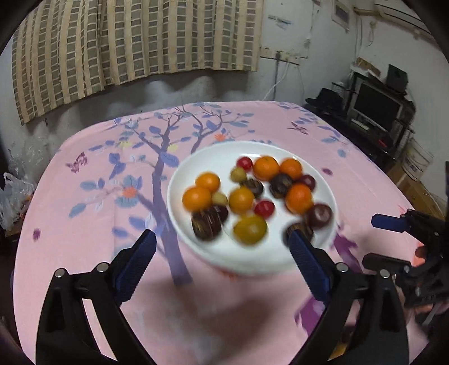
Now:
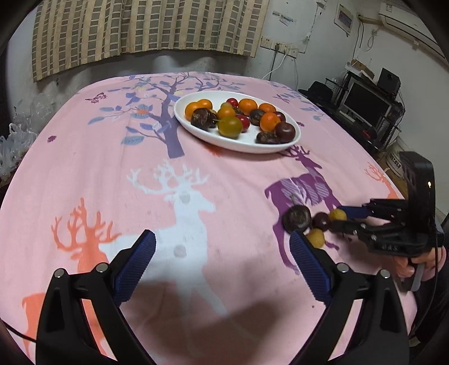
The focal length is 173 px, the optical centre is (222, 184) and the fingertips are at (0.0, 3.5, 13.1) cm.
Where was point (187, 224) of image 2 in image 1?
out of view
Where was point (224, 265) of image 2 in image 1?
out of view
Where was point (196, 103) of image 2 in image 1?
[197, 188]
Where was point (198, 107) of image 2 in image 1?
[200, 200]
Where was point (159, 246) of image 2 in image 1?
out of view
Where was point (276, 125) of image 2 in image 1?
[308, 208]
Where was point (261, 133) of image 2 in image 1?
[290, 223]
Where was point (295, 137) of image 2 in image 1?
[333, 223]
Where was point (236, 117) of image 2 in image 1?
[256, 211]
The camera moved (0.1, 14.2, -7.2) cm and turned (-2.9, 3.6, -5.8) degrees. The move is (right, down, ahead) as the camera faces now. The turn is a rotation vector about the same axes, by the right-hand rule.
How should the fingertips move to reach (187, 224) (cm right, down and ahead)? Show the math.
Match in image 1: out of view, so can't triangulate
Depth by eye ≈ 17.7 cm
Right of the camera ≈ -3.7 cm
Down from the camera ≈ 4.2 cm
Offset = (right, down, depth) - fingertips = (-3.7, 4.2, 17.7) - (0.0, 3.5, 13.1) = (-3.7, 0.7, 4.6) cm
Is that point where the fingertips would close? no
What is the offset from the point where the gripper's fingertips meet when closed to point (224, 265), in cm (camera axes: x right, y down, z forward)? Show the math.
Match in image 1: out of view, so can't triangulate
Depth by eye ≈ 15.3 cm
Right of the camera ≈ 0.2 cm
Down from the camera ≈ 7.7 cm
Offset = (right, down, depth) - fingertips = (0.2, 7.7, 15.3) - (0.0, 3.5, 13.1) = (0.2, 4.2, 2.2) cm
Is that point where the fingertips would close? no
